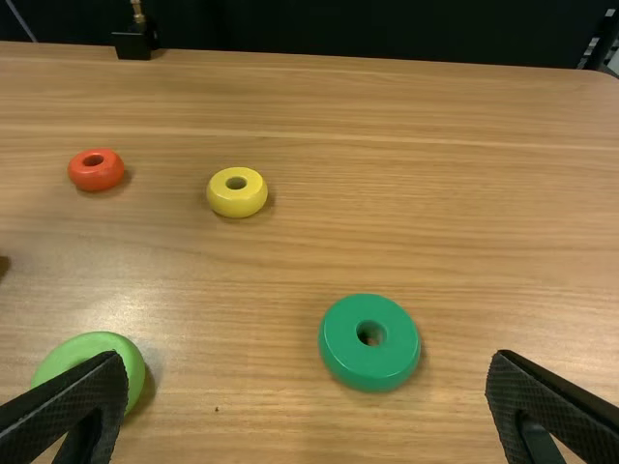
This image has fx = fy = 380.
From where the picture was taken, pixel (107,259) is about 26.6 centimetres away.
The distance from the camera to pixel (162,212) comes out to 30.2 centimetres.
A straight line from pixel (107,259) to pixel (545,36) would be 73.4 centimetres long.
Comparing pixel (545,36) with pixel (387,160), the nearer to the camera is pixel (387,160).
